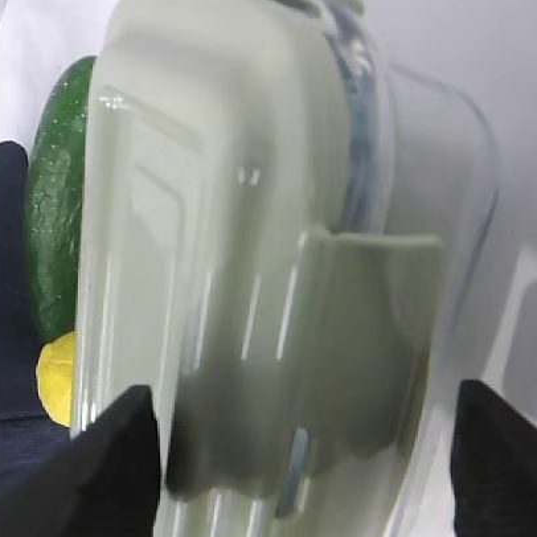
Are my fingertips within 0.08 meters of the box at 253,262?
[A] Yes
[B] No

A

